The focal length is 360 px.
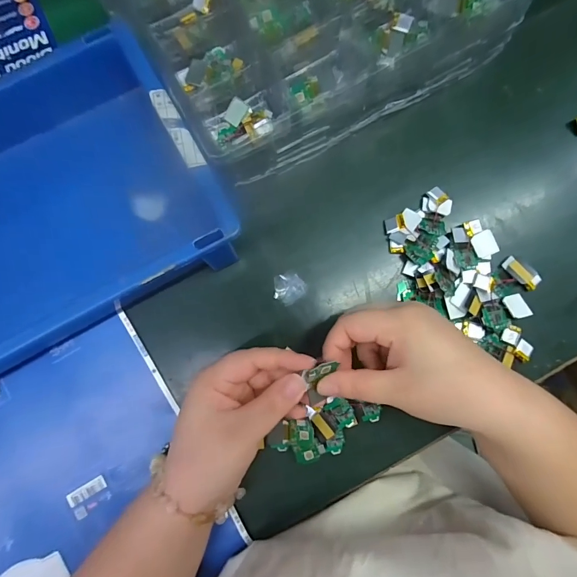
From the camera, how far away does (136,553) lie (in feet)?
0.775

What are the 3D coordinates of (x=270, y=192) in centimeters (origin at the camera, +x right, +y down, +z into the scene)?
(-1.6, -8.5, 31.7)

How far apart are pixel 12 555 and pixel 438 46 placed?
0.552 metres

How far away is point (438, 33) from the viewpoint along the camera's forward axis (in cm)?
29.7

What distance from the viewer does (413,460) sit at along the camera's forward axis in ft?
1.124

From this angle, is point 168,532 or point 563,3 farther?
point 563,3

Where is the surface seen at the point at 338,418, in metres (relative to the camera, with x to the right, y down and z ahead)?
(0.042, 0.110, 0.303)

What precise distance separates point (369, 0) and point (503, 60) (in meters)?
0.151

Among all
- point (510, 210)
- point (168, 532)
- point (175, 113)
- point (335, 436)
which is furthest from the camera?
point (510, 210)

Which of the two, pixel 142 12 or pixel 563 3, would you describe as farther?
pixel 563 3

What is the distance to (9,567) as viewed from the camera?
0.295 metres

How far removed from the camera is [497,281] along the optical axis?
12.59 inches

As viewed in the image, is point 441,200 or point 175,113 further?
point 441,200

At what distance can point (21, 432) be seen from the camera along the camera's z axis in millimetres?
310

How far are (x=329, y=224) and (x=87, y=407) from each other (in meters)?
0.268

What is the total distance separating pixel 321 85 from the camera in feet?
0.972

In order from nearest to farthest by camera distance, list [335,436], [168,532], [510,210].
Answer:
[168,532]
[335,436]
[510,210]

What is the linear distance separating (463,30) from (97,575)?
0.496 meters

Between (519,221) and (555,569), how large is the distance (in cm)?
26.5

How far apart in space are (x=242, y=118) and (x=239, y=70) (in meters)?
0.045

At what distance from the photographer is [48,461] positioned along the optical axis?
306mm

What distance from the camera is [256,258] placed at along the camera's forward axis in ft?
1.075

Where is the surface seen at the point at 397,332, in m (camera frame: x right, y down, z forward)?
(0.071, 0.029, 0.233)
